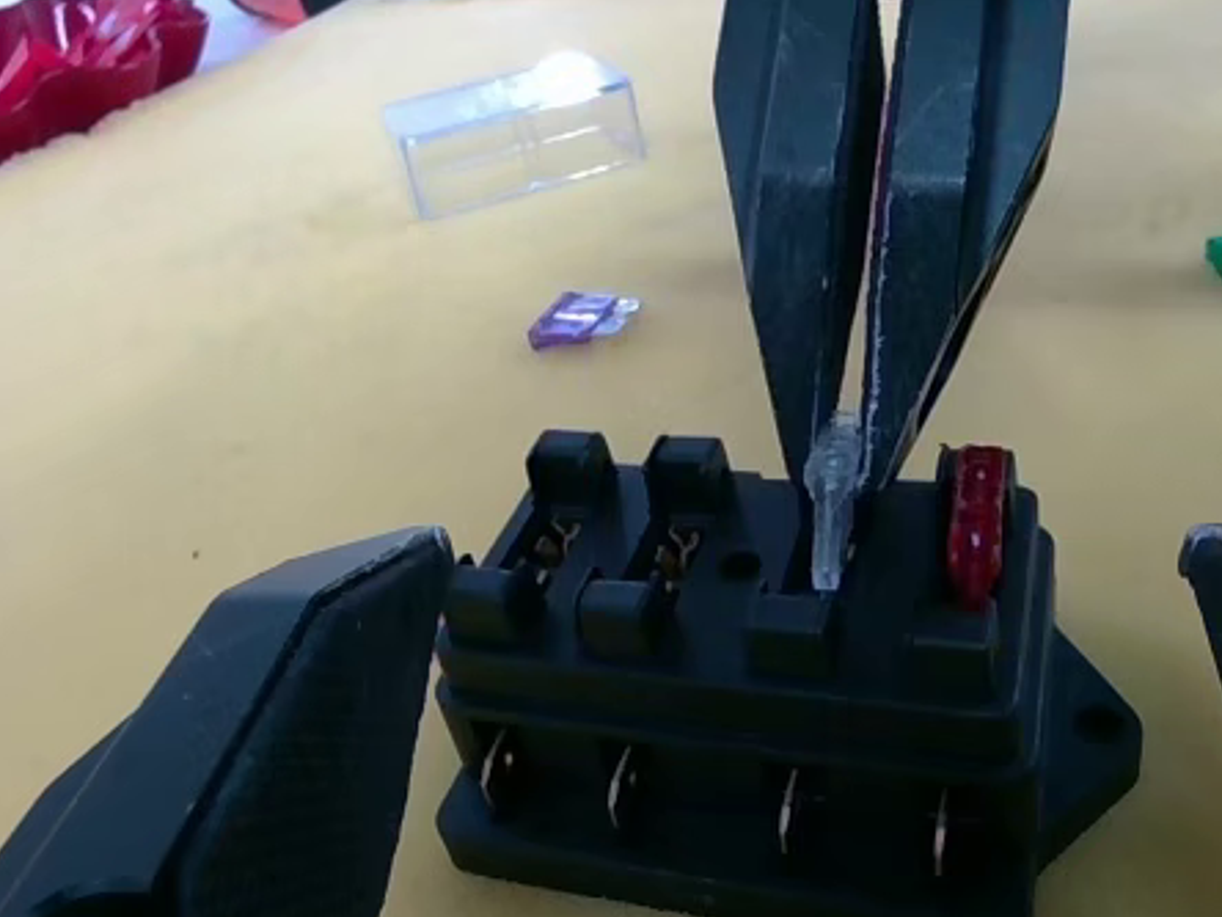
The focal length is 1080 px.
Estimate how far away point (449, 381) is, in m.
0.219
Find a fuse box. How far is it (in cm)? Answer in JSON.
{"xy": [758, 731], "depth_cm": 11.0}
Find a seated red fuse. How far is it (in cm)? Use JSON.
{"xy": [975, 524], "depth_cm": 10.6}
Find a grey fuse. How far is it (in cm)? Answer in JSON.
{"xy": [832, 491], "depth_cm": 11.5}
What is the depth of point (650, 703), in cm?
11.2
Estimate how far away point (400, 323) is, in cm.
24.5
